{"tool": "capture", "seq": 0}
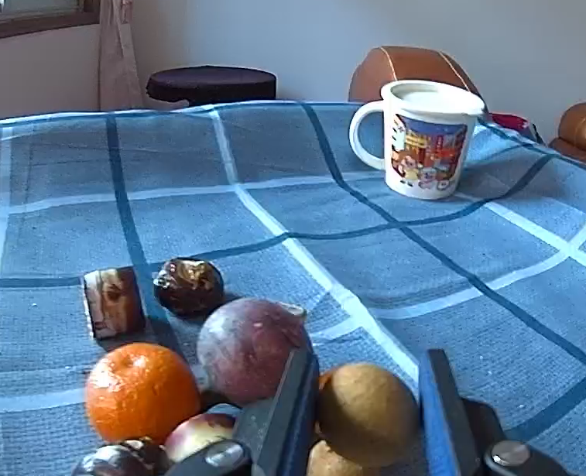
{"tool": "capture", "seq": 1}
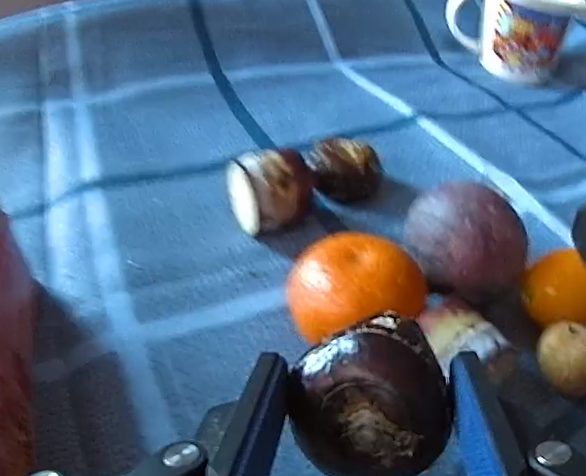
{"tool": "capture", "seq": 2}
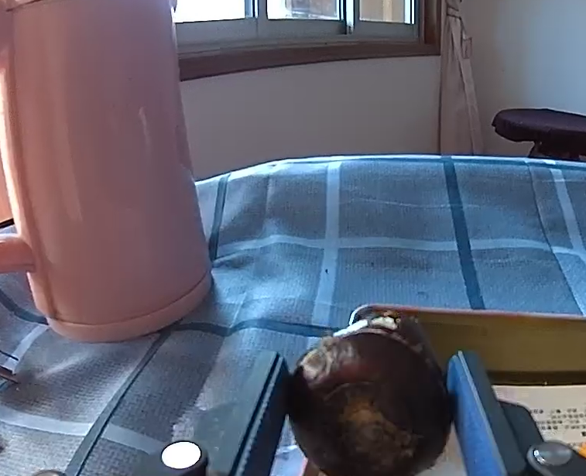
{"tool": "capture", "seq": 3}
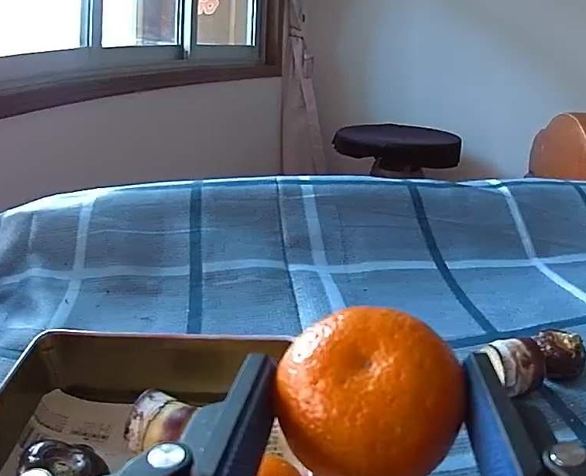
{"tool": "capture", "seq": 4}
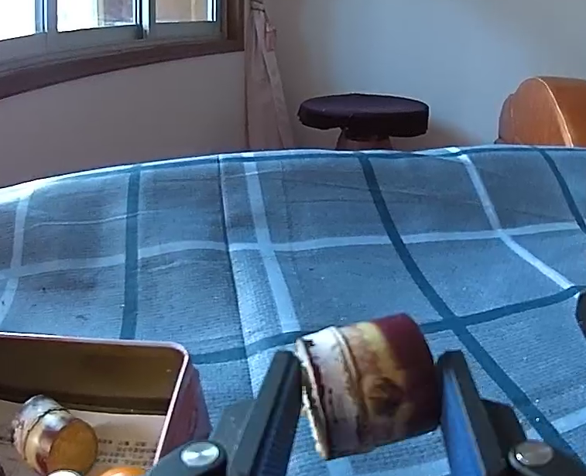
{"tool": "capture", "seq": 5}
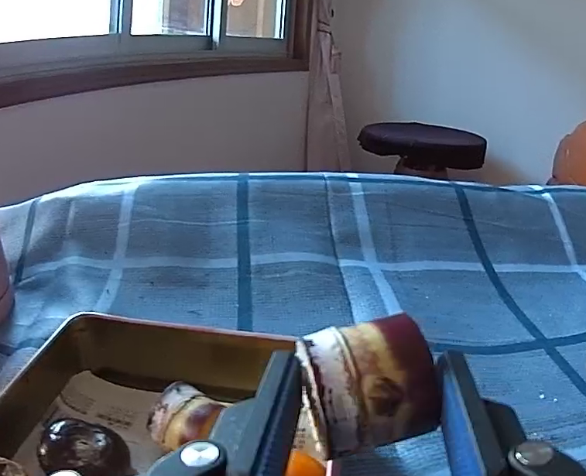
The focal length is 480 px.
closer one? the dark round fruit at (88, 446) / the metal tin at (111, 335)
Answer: The dark round fruit
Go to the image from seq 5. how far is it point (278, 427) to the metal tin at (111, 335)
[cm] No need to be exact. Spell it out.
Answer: Eighteen centimetres
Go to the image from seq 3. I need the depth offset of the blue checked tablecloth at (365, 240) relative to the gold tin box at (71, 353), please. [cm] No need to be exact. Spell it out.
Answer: Seventeen centimetres
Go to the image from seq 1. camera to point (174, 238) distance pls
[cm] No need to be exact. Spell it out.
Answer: Twenty-one centimetres
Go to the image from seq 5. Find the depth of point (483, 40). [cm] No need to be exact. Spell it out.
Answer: Two hundred nineteen centimetres
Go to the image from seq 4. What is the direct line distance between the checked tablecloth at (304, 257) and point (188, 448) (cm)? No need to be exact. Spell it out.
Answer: Twenty-eight centimetres
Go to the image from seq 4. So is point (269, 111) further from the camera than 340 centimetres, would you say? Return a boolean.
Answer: False
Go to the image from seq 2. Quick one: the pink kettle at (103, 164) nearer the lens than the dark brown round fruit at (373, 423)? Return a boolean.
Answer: False
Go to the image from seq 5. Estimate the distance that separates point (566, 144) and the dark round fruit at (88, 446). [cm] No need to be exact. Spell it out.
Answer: Two hundred four centimetres
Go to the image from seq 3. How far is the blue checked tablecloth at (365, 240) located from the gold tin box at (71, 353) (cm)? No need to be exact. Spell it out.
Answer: Twenty-six centimetres
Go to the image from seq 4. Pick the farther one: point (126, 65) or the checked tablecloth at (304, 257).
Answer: Point (126, 65)
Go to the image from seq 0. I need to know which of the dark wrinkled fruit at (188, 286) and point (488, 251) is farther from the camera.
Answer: Point (488, 251)
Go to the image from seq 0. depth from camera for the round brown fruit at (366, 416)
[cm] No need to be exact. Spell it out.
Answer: Ten centimetres
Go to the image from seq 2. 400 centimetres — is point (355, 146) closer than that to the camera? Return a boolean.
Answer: True
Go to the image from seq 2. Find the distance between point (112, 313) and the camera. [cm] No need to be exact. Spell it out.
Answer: Twenty-nine centimetres
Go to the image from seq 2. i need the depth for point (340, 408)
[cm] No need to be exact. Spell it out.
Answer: Eleven centimetres
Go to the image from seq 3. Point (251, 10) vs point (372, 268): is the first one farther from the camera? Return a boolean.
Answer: True
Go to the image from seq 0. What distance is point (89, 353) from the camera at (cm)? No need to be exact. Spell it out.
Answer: Twenty-two centimetres
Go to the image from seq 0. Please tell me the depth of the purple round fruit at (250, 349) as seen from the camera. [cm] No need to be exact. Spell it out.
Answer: Eighteen centimetres
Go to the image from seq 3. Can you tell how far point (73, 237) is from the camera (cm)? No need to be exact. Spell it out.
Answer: Thirty-nine centimetres
